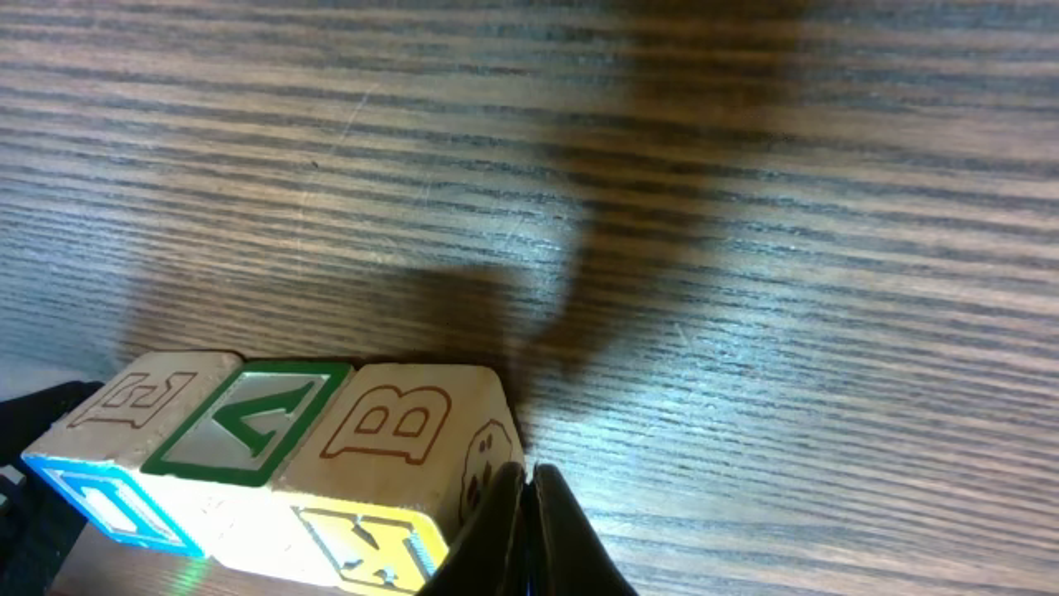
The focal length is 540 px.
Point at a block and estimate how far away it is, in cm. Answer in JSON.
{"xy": [90, 452], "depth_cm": 9.9}
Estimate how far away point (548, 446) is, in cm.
11.1
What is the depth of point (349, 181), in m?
0.085
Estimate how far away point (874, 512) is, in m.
0.099
